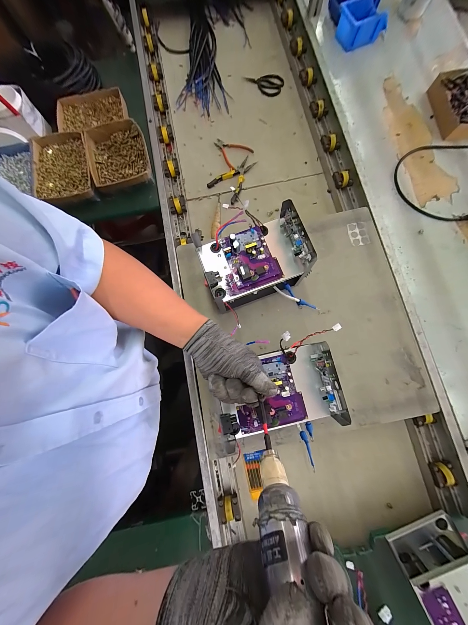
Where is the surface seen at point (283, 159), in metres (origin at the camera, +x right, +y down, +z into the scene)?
(0.183, -0.560, 0.785)

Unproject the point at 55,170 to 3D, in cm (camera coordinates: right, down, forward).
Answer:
(-55.3, -44.0, 66.5)

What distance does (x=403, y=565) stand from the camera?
475mm

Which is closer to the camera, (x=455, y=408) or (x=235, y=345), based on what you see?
(x=235, y=345)

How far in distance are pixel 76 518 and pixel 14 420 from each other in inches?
4.77

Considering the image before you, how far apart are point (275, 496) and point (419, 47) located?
5.008 feet

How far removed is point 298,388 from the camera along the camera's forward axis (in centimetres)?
44.9

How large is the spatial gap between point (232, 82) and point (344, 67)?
43.1 cm

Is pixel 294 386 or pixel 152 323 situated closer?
pixel 152 323

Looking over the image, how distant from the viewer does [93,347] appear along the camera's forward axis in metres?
0.247

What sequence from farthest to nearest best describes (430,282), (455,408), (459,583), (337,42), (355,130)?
(337,42)
(355,130)
(430,282)
(455,408)
(459,583)

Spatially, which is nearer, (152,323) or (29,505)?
(29,505)

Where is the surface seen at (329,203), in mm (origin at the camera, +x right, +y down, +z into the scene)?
(336, -382, 755)

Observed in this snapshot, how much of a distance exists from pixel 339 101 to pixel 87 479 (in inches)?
46.35

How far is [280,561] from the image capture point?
0.155 metres

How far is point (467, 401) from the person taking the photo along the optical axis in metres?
0.547

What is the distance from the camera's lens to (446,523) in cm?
48.4

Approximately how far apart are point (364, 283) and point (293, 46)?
104.1cm

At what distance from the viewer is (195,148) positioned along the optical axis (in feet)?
2.632

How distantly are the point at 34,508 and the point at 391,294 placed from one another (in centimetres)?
77.3

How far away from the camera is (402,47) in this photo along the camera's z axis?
84.3 cm

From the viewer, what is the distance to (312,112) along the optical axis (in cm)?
79.3

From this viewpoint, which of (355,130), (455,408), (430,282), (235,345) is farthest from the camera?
(355,130)
